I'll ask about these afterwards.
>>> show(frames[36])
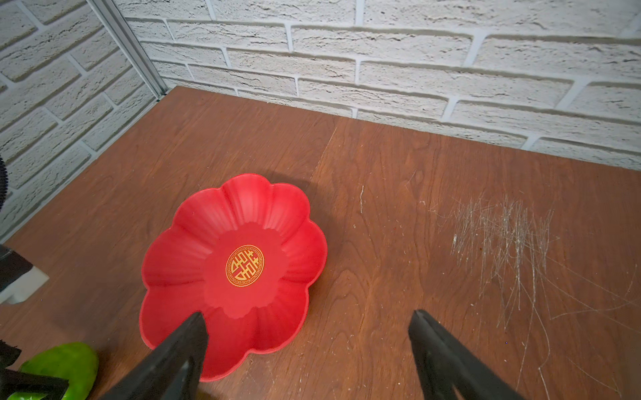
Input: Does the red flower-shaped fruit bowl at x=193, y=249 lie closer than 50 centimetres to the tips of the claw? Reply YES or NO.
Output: YES.
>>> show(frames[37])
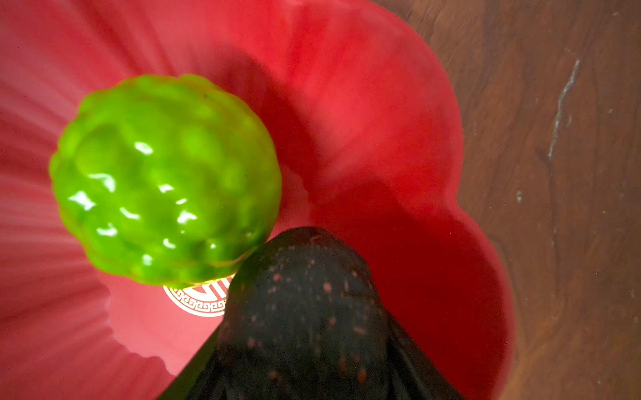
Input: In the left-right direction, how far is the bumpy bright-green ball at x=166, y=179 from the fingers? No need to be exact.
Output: I'd say 4 centimetres to the left.
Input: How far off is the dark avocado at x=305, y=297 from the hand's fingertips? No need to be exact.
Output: The gap is 4 centimetres.
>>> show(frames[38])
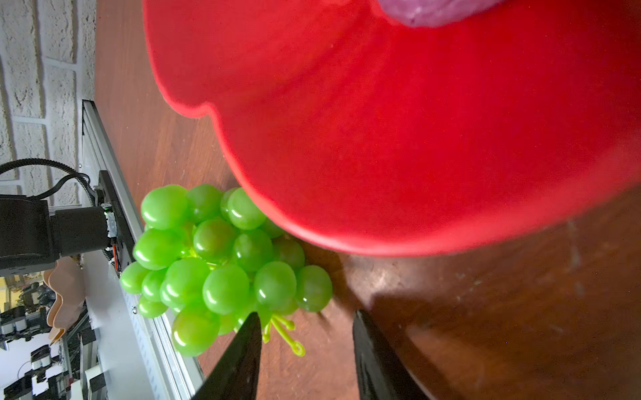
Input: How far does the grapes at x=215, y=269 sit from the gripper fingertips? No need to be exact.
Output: About 4 centimetres straight-line.
